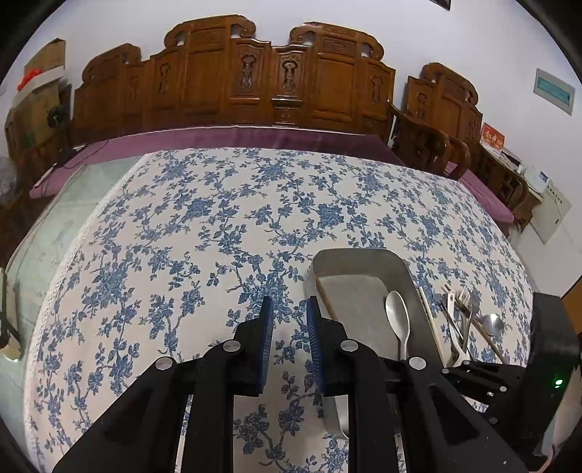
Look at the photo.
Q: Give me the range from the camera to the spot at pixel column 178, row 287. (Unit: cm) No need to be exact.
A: 26
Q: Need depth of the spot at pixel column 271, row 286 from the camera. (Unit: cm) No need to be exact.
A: 28
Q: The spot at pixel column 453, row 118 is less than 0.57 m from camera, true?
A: No
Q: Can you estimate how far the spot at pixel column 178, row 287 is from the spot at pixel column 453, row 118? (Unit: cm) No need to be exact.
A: 171
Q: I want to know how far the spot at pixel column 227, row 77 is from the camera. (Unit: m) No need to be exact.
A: 0.89
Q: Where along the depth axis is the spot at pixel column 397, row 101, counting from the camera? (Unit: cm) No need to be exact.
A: 104
